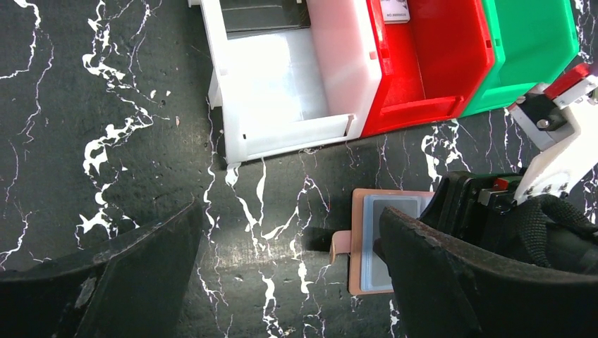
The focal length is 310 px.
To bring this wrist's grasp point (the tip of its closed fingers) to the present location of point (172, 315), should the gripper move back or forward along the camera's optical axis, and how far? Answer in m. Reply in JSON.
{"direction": "back", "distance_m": 0.034}

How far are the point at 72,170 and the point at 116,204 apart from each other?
40mm

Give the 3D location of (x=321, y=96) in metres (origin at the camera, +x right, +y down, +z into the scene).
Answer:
(0.028, -0.073, 0.295)

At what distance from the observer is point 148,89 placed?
0.814 ft

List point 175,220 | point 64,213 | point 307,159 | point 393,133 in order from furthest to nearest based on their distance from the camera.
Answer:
point 393,133 > point 307,159 > point 64,213 > point 175,220

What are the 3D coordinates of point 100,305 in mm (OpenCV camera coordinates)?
(-46, 32, 72)

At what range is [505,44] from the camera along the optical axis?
357mm

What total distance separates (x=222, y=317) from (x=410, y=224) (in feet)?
0.685

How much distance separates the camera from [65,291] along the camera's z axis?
0.201ft

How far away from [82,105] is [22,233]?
0.335 ft

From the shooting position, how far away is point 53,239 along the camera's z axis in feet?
0.732

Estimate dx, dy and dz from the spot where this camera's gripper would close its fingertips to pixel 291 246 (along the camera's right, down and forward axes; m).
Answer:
(0.001, 0.052, 0.133)

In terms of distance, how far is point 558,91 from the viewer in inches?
6.55

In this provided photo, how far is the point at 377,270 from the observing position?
0.981 ft

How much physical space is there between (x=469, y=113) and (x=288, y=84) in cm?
18.9

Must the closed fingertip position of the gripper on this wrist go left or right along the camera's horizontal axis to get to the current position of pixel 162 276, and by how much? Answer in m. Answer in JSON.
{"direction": "left", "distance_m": 0.043}

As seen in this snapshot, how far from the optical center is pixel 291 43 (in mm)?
287

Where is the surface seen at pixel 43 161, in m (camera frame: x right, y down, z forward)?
(-0.185, -0.008, 0.223)

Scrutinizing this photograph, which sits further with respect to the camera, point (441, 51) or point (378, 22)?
point (441, 51)

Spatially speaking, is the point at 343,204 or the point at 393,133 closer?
the point at 343,204

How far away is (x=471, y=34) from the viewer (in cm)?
27.2

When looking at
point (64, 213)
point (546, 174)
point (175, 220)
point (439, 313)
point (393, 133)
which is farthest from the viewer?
point (393, 133)

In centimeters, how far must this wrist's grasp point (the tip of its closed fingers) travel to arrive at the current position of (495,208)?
12.4

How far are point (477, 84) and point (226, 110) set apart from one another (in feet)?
0.763

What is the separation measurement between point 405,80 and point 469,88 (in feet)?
0.215

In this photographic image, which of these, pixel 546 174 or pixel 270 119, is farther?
pixel 270 119

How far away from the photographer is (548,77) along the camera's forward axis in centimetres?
32.8
